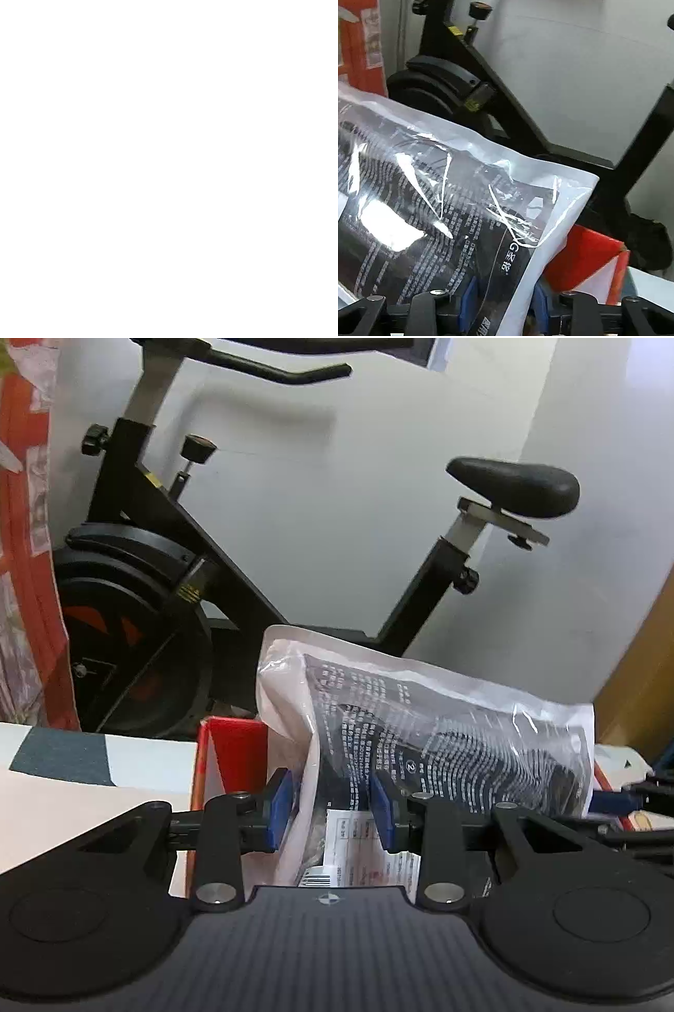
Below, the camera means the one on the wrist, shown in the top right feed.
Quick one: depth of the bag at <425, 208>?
About 15.2 centimeters from the camera.
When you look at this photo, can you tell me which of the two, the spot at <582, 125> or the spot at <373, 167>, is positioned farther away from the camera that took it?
The spot at <582, 125> sits farther back.
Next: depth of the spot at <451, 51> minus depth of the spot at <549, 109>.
-26.0 centimeters.
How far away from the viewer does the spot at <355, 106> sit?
Somewhere near 18.7 centimeters.
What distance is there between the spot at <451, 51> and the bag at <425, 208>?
Straight line: 61.9 centimeters.
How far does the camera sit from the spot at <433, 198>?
The spot at <433, 198> sits about 15.1 centimeters away.
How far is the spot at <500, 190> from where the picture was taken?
It's roughly 14.2 centimeters from the lens.
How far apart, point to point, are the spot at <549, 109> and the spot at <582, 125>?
I'd say 11.8 centimeters.
